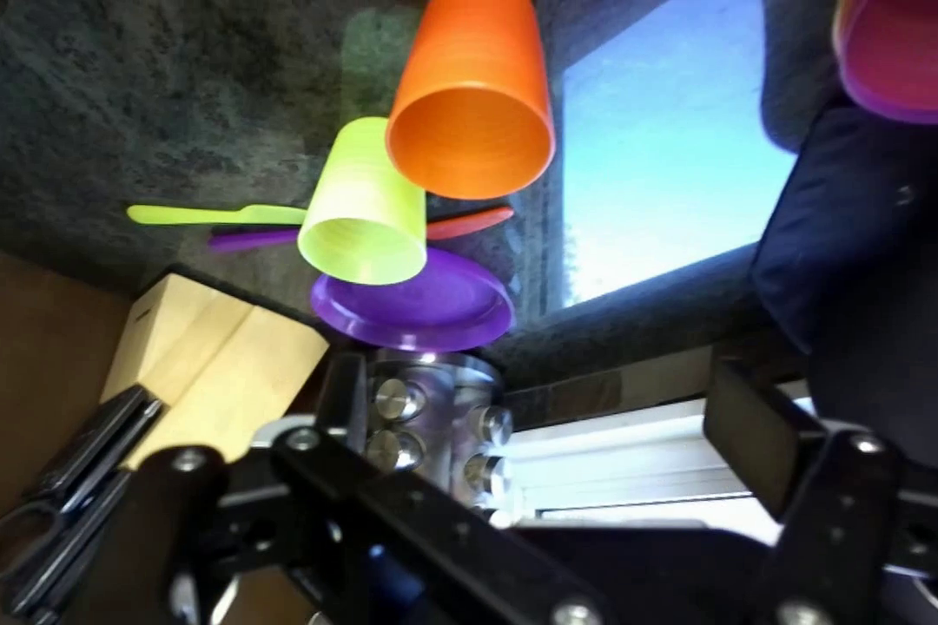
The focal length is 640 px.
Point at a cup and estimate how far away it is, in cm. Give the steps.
Location: (360, 237)
Edge pixels: (362, 118), (362, 284)
Size in pixels = 284 - 118 = 166 px
Actual size ~ 10.3 cm
Depth = focal length * actual size / size in pixels = 640 * 10.3 / 166 = 39.7 cm
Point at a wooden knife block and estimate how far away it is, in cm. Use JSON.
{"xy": [218, 354], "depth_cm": 61.0}
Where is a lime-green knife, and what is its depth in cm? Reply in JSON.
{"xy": [260, 213], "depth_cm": 50.0}
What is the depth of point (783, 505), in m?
0.125
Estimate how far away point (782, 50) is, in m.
0.325
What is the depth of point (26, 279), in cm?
62.4
